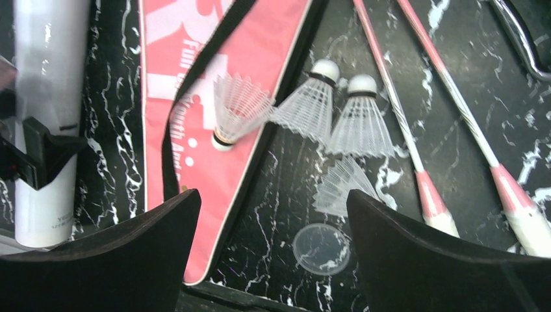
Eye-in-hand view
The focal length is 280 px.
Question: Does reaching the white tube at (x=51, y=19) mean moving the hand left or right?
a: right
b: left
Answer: b: left

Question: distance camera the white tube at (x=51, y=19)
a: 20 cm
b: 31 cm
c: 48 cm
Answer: b: 31 cm

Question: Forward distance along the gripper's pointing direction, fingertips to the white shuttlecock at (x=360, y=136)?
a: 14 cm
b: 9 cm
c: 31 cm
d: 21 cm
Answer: b: 9 cm

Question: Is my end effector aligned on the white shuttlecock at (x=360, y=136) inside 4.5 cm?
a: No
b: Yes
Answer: a: No

